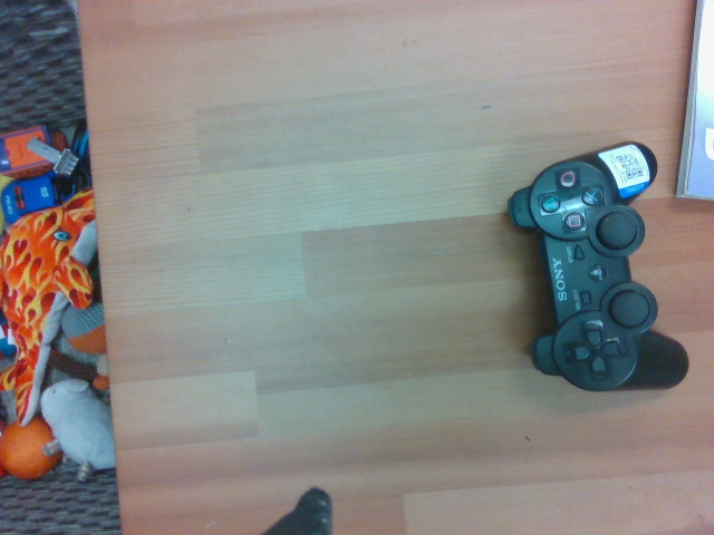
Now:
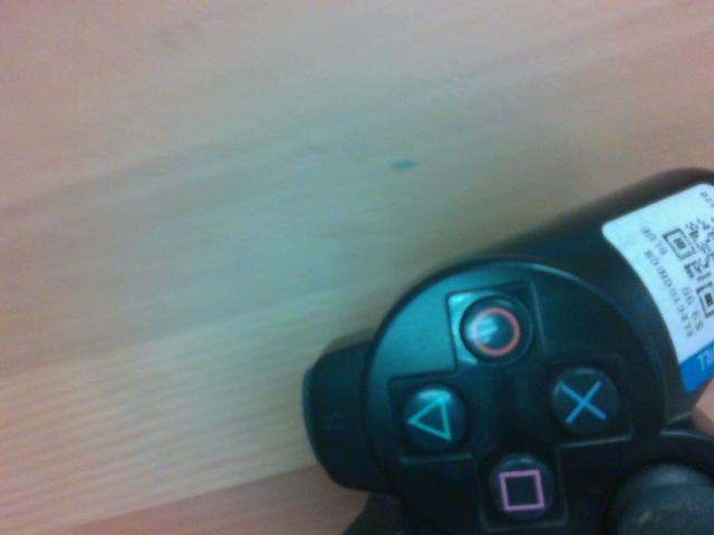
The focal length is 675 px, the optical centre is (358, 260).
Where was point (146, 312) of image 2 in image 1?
[361, 155]
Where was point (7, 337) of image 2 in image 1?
[302, 156]
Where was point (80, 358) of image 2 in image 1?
[331, 169]
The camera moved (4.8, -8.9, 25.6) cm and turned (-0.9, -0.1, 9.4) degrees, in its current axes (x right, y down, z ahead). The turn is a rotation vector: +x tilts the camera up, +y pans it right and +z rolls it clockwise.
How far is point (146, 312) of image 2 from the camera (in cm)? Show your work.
In image 1: (361, 155)
Lens distortion: small
Corrected for the turn = (361, 155) rotated by (0.9, 0.1, -9.4) degrees = (344, 145)
Disparity in x = 344 - 146 = 198 px
Pixels from centre = 344 - 358 = -14 px
Depth = (focal length × move right - pixels from centre × move ahead) / disparity = (675 × 4.8 - (-14) × 25.6) / 198 = (3240 - (-358.4)) / 198 = 3598.4 / 198 = 18.2 cm
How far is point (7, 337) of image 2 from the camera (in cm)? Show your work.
In image 1: (302, 156)
Lens distortion: small
Corrected for the turn = (302, 156) rotated by (0.9, 0.1, -9.4) degrees = (286, 156)
Disparity in x = 286 - 7 = 279 px
Pixels from centre = 286 - 358 = -72 px
Depth = (focal length × move right - pixels from centre × move ahead) / disparity = (675 × 4.8 - (-72) × 25.6) / 279 = (3240 - (-1843.2)) / 279 = 5083.2 / 279 = 18.2 cm
